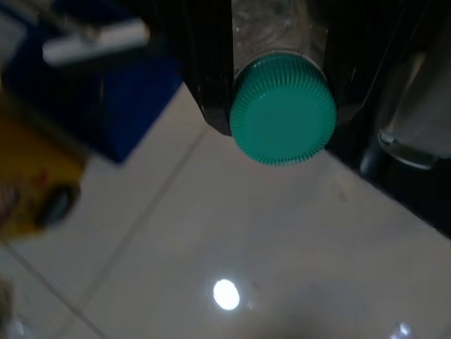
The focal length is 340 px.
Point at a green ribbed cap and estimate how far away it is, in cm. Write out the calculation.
Pixel: (284, 115)
Edges: (283, 53), (283, 164)
Size in pixels = 164 - 53 = 111 px
True size ≈ 2.9 cm
Depth = focal length * true size / size in pixels = 340 * 2.9 / 111 = 8.9 cm
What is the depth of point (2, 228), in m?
0.434
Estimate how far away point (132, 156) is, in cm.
51.0
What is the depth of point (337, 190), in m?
0.467
